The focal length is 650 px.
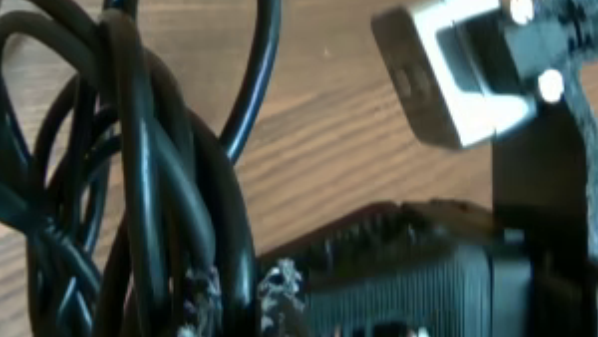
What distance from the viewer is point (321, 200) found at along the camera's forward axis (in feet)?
1.208

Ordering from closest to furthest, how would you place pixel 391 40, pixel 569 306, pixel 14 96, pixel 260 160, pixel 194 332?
pixel 194 332 < pixel 569 306 < pixel 391 40 < pixel 14 96 < pixel 260 160

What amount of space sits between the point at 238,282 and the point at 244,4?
9.91 inches

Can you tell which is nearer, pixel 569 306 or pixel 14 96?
pixel 569 306

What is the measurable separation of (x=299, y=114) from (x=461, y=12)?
20.4cm

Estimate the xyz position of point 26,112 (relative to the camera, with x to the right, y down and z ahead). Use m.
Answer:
(-0.109, -0.022, 0.250)

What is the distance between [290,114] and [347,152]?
50 millimetres

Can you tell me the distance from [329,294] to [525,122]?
6.3 cm

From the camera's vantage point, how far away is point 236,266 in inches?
3.70

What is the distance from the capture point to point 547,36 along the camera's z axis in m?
0.151

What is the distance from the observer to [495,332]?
14.2 centimetres

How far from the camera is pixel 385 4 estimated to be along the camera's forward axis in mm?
398

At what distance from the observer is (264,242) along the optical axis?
34.1cm

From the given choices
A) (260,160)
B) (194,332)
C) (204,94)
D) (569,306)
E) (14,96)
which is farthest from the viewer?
(260,160)

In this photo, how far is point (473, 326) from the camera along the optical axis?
0.462 ft

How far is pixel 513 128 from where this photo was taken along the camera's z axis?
0.158m

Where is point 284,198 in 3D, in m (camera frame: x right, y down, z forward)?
(-0.009, 0.015, 0.348)

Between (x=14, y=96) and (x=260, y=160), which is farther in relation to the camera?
(x=260, y=160)

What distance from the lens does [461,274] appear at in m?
0.140

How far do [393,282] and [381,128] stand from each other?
0.869 feet

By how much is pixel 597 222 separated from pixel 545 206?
0.013 m

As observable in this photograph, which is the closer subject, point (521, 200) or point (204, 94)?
point (521, 200)

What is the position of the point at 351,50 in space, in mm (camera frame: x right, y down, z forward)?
(31, -70, 380)
